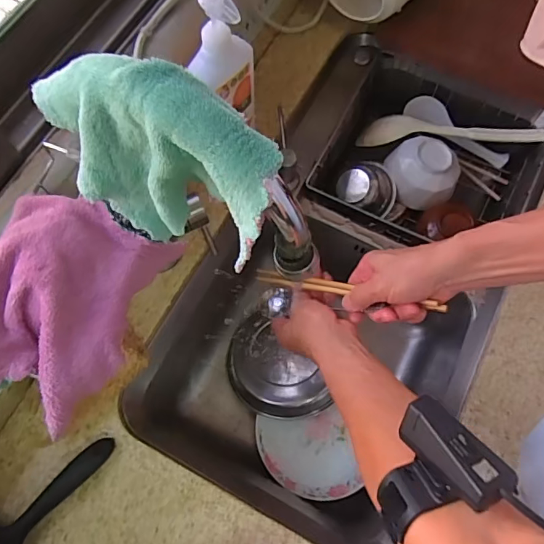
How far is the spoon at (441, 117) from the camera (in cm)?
77.9
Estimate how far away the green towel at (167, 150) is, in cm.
30.1
